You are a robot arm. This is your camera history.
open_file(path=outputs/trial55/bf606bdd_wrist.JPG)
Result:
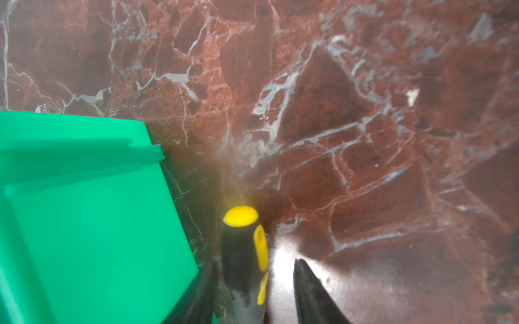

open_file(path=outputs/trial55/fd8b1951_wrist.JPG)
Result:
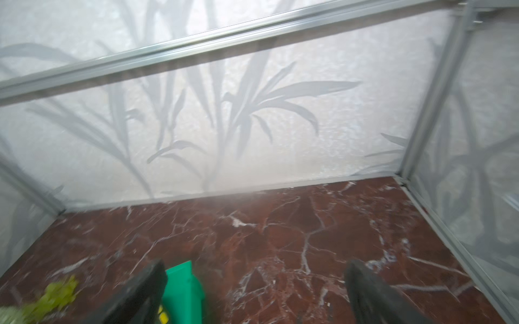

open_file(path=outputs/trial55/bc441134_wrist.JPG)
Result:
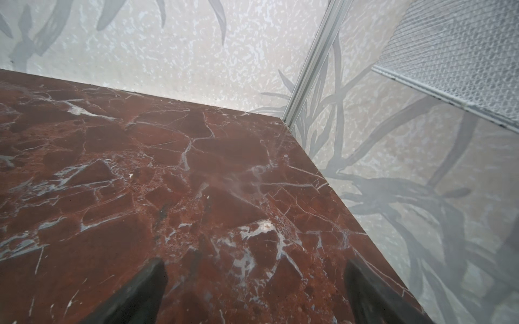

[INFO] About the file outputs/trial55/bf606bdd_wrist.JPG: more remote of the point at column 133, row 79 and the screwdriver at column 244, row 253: the point at column 133, row 79
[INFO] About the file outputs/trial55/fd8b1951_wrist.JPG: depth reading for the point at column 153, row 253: 47.2 cm
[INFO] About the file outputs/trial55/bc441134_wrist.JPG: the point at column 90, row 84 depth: 39.1 cm
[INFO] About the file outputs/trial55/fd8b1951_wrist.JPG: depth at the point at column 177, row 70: 41.2 cm
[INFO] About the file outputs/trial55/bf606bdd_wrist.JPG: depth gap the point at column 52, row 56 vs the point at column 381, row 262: 6.5 cm
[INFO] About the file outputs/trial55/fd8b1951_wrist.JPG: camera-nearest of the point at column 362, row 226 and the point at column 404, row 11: the point at column 404, row 11
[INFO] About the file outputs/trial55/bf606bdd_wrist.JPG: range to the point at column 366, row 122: 8.6 cm
